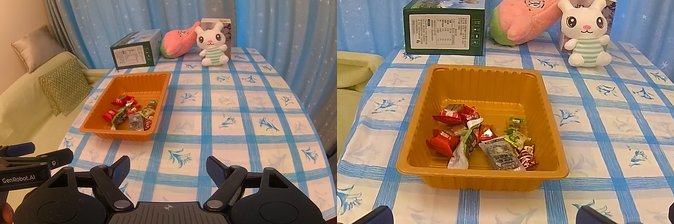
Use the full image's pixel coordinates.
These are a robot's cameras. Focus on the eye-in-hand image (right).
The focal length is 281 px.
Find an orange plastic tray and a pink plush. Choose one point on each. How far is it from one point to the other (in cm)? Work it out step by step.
Orange plastic tray: pixel (485, 80), depth ~ 52.9 cm
Pink plush: pixel (526, 16), depth ~ 69.4 cm
Difference in the image plane ~ 24.4 cm
Depth difference = 69.4 - 52.9 = 16.5 cm
Total distance = sqrt(difference in the image plane**2 + depth difference**2) = sqrt(24.4**2 + 16.5**2) = 29.5 cm
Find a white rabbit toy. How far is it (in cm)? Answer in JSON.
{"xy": [586, 31], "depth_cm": 63.1}
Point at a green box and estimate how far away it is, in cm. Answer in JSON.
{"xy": [444, 24], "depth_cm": 64.3}
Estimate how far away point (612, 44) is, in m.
0.861
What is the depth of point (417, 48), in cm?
68.3
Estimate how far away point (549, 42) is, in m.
0.814
